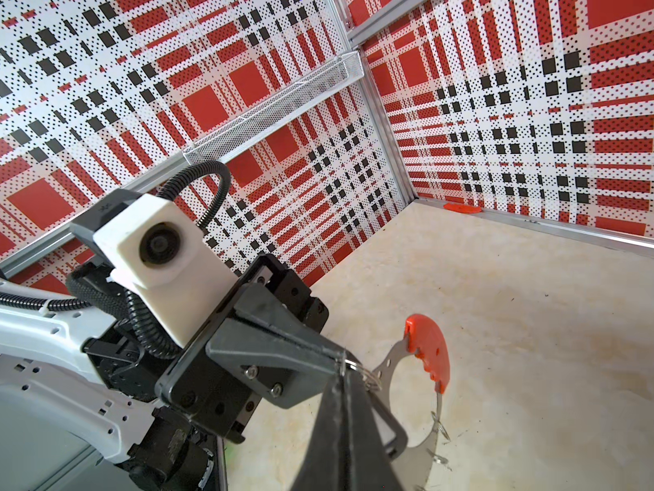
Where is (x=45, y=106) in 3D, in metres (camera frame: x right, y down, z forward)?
(-0.524, -0.242, 0.542)

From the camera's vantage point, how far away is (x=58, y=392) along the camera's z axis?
37.2 centimetres

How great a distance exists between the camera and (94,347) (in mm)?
277

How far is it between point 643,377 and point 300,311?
1.331ft

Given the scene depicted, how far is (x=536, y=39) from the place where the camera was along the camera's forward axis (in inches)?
15.74

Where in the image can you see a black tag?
(390,429)

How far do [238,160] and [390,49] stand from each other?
445 millimetres

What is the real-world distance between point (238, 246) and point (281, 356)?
0.651 meters

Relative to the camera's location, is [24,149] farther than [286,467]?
Yes

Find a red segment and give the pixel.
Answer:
(429, 343)

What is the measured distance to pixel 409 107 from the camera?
703mm

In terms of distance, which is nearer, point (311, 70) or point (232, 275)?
point (232, 275)

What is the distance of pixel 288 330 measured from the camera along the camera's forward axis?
0.145 metres

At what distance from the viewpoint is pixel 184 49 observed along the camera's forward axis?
23.50 inches

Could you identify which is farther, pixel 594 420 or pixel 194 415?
pixel 594 420

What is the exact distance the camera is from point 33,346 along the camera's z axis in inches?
11.43

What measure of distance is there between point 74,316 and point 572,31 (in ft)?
2.323

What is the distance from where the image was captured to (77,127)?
1.857 ft

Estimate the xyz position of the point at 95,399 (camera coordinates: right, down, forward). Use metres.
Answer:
(-0.308, 0.192, 0.391)
